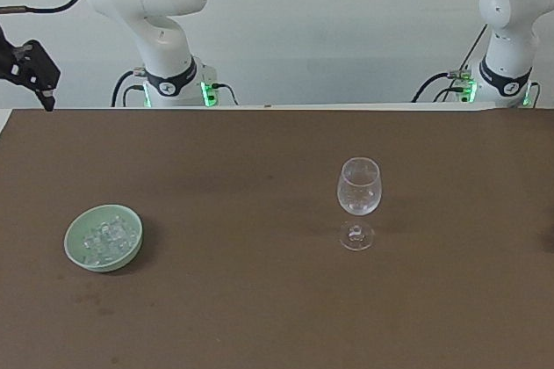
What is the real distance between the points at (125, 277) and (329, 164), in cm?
46.2
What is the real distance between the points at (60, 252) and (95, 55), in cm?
109.7
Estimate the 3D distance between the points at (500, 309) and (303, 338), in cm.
35.5
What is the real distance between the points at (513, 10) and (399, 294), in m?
0.62
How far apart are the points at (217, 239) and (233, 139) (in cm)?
26.4
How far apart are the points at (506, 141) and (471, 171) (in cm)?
12.1
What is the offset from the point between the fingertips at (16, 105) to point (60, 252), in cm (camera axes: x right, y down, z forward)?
-7.7, 21.7, 26.1
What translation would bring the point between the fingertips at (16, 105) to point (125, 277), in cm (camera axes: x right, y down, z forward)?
4.5, 26.1, 25.4
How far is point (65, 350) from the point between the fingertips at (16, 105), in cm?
41.4
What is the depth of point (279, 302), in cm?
96.1
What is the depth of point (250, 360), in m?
0.90
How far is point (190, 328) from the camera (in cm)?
92.7
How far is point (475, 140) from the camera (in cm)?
120.3
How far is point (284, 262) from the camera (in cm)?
101.1
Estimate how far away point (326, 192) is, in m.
1.11
